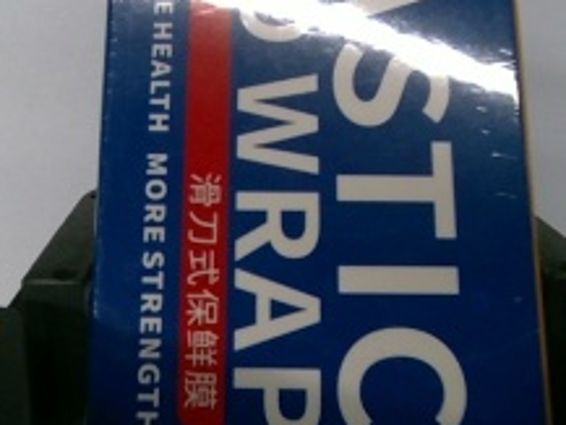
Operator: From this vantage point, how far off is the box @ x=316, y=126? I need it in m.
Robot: 0.070
